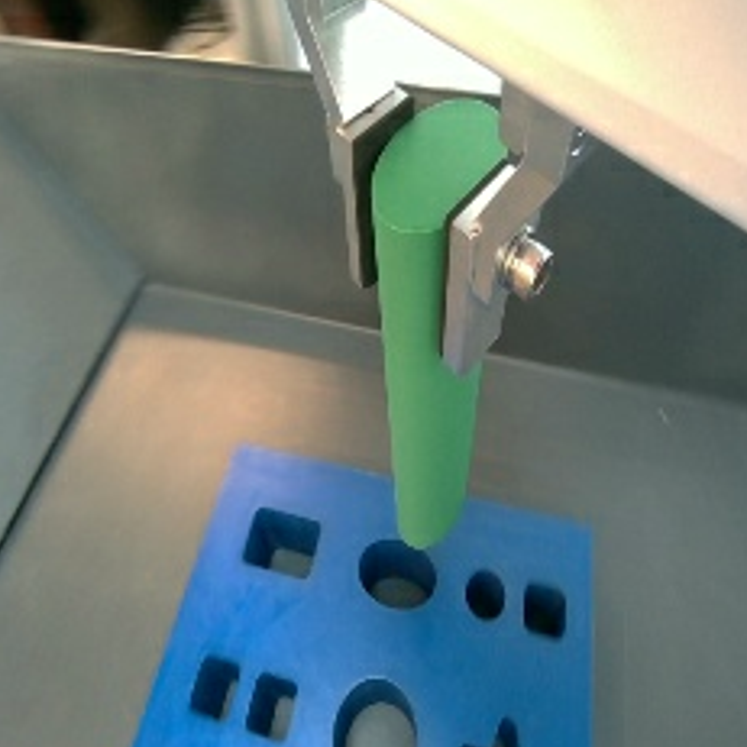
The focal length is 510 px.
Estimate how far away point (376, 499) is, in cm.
31.6
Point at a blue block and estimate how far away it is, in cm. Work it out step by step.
Location: (279, 612)
Endpoints: (173, 632), (590, 632)
Apparent size = 590 - 173 = 417 px
Real size ≈ 23.3 cm
Distance = focal length × real size / apparent size = 510 × 23.3 / 417 = 28.5 cm
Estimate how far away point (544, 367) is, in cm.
41.8
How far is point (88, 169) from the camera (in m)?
0.415
